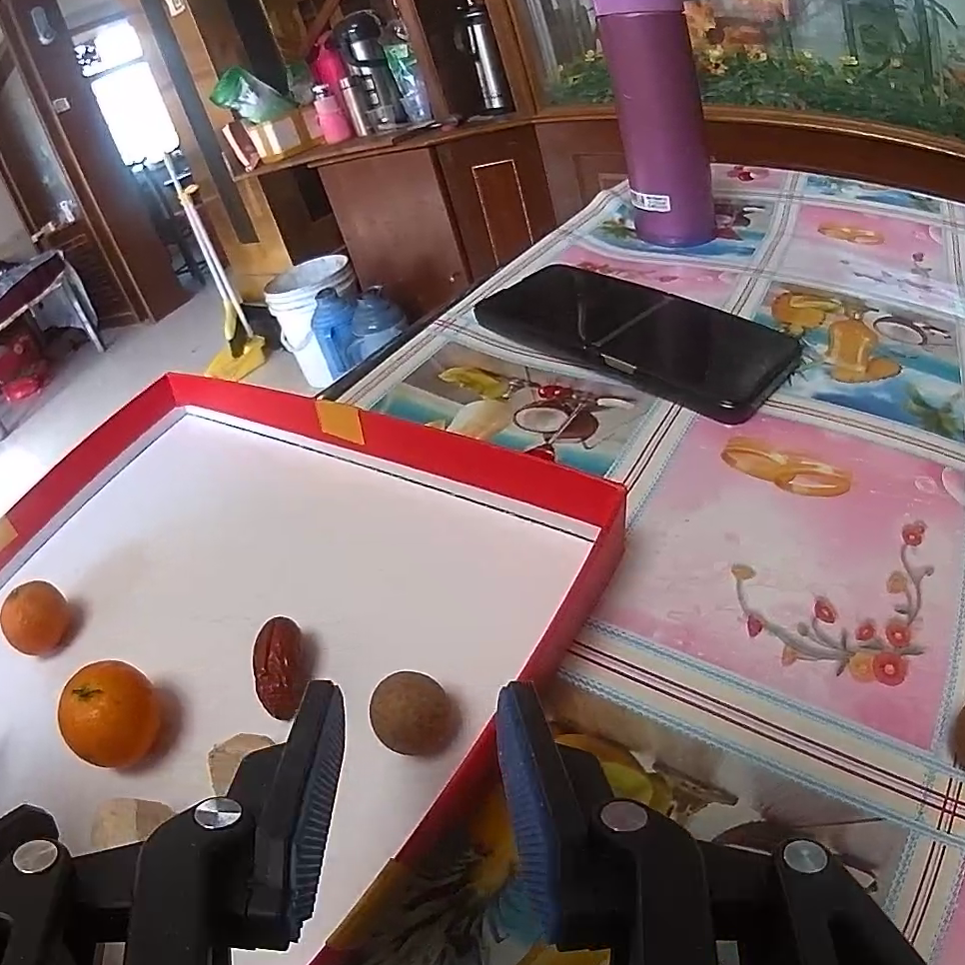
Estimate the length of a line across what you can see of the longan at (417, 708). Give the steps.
Actual size: about 2.3 cm
Opposite edges: (394, 752), (433, 679)
Apparent size = sqrt((433 - 394)^2 + (752 - 679)^2) = 83 px
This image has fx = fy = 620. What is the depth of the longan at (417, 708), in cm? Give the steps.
Depth = focal length * actual size / apparent size = 620 * 2.3 / 83 = 17.2 cm
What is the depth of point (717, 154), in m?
0.929
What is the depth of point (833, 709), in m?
0.139
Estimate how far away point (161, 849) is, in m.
0.066
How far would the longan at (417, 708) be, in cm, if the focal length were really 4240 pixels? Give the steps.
Depth = focal length * actual size / apparent size = 4240 * 2.3 / 83 = 117.5 cm
